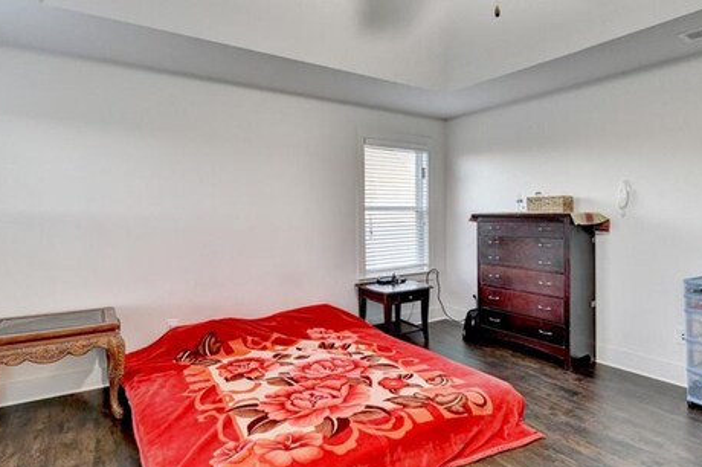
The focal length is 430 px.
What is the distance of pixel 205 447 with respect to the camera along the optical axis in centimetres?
207

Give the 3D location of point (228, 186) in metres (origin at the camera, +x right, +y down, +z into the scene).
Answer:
(-1.10, -0.43, 3.81)

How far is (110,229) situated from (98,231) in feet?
0.27

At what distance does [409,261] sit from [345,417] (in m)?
2.93

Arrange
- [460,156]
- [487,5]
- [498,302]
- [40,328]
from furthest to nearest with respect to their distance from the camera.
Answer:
[460,156], [498,302], [487,5], [40,328]

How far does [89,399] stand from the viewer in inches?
123

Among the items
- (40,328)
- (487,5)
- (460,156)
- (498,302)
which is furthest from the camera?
(460,156)

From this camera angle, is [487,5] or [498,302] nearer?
[487,5]

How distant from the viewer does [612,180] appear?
367 centimetres

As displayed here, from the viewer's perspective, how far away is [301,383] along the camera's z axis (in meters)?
2.75

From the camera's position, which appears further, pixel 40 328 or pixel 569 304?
pixel 569 304

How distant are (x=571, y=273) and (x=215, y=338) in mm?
2944

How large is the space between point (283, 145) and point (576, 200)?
2.82 meters

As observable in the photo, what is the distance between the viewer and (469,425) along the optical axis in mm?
2367

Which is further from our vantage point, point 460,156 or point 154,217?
point 460,156

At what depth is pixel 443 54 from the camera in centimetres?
383

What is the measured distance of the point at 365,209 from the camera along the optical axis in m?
4.64

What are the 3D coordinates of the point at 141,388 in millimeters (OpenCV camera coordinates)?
(-1325, 968, 2791)

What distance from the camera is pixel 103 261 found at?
3312 mm

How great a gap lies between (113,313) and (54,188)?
105 centimetres

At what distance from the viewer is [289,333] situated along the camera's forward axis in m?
3.74

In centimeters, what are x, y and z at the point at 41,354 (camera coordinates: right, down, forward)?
(-177, 68, 252)

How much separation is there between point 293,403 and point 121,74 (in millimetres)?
2803
